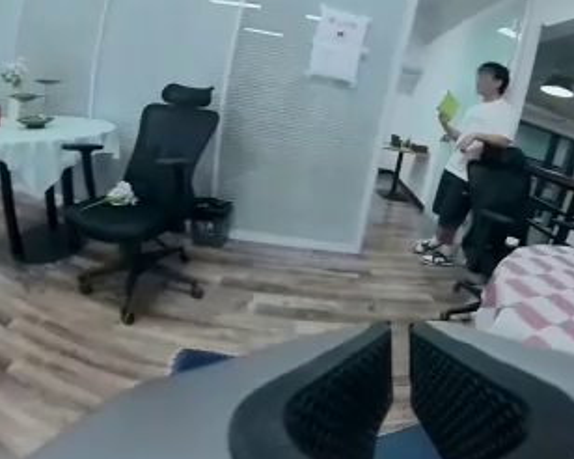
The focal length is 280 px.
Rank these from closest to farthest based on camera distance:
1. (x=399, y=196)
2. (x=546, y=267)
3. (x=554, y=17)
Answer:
(x=546, y=267) < (x=554, y=17) < (x=399, y=196)

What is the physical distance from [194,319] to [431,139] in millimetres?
3300

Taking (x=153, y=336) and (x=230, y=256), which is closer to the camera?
(x=153, y=336)

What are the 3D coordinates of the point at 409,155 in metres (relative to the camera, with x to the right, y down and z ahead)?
(1.883, -1.170, 4.069)

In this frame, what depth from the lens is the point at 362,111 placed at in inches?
70.75

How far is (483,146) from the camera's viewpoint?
1.454 meters

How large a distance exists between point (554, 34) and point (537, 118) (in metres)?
3.885

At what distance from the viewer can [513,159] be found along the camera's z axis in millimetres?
1390

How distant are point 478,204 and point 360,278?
94.0 cm

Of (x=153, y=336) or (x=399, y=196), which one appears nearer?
(x=153, y=336)

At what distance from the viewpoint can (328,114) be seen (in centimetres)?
184.4

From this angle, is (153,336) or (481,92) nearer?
(153,336)

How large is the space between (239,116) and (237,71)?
302 mm

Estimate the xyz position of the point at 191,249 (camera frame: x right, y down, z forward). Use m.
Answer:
(-0.677, 0.142, 2.113)

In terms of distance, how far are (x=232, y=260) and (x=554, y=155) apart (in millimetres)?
6885

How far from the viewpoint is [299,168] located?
2033 millimetres

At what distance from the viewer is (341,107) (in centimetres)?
180.9

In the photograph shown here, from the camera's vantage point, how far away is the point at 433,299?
170.1 cm

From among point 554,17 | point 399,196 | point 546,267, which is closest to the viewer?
point 546,267

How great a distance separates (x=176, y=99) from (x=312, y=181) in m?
1.057

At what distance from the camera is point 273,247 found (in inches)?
88.60

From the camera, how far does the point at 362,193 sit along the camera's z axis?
2.047 m

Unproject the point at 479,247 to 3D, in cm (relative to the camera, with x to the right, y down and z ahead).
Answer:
(98.8, 12.4, 124.6)
